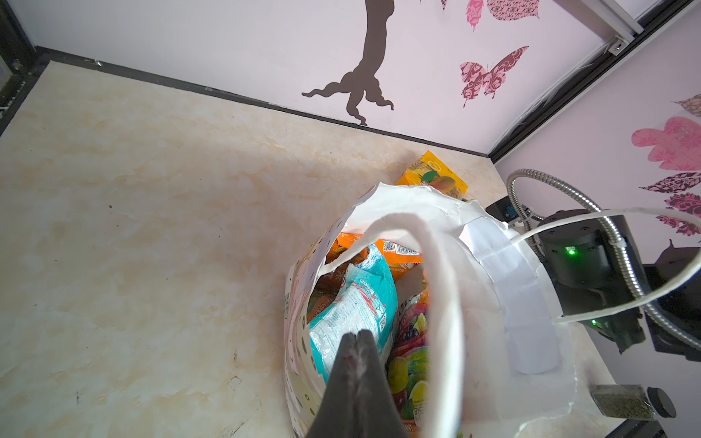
* **the point at (585, 219) range from camera (millimeters):** 252
* **camera range to the point at (486, 16) (millimeters):** 540
* **the point at (328, 64) depth estimate (millimeters):** 546
* **distance from camera to the point at (270, 419) (millimeters):** 292
* **measured depth of the point at (95, 341) (millimeters):** 265
* **the point at (182, 181) range from camera (millimeters):** 387
* **the point at (612, 49) camera depth (millimeters):** 637
